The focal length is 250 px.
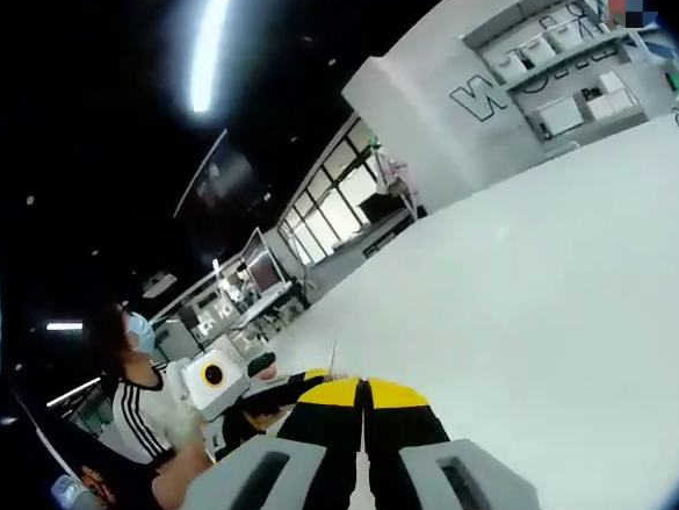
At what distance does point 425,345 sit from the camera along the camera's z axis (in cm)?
26.7

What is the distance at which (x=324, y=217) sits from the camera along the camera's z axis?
522.8 centimetres

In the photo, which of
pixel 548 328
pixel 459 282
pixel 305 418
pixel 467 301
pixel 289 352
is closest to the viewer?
pixel 305 418

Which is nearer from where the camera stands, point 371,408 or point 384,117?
point 371,408

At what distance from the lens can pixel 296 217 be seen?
5498 millimetres

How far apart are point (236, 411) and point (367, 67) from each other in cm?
322.4

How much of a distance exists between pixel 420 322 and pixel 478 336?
4.56 inches

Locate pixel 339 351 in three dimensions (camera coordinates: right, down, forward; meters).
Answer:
(-0.001, 0.170, 0.411)

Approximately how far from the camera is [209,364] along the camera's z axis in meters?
0.226

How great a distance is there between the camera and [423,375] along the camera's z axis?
0.719 feet

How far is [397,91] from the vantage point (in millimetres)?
2243

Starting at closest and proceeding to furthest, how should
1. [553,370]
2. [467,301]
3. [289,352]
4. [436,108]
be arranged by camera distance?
[553,370]
[467,301]
[289,352]
[436,108]

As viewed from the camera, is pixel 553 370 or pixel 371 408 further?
pixel 553 370

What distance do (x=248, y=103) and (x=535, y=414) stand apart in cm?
308.9

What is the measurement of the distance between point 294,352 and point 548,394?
0.548 meters

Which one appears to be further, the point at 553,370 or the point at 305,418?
the point at 553,370

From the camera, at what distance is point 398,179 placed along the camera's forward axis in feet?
9.298

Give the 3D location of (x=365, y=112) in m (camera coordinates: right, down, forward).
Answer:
(0.291, -1.788, 2.682)

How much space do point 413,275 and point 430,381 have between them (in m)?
0.344

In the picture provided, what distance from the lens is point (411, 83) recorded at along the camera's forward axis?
2076 millimetres

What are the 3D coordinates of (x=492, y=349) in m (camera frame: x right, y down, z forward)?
(0.141, 0.086, 0.182)

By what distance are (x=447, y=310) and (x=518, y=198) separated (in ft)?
1.421

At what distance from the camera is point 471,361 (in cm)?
18.9
